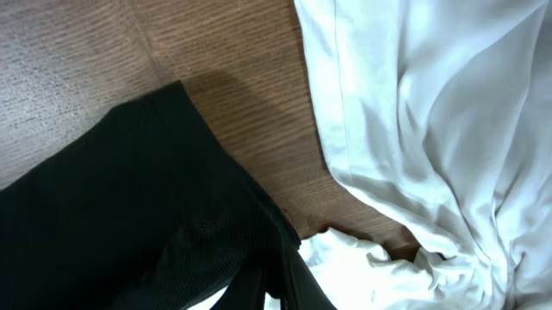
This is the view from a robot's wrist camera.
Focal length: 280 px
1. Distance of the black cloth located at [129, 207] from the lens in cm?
15.4
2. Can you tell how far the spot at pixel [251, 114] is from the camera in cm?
15.8
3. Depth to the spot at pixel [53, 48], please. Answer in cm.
13.5
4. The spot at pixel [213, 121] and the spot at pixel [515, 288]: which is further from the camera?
spot at pixel [515, 288]
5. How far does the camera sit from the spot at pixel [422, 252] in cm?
20.5
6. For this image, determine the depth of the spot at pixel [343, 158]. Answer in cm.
17.1
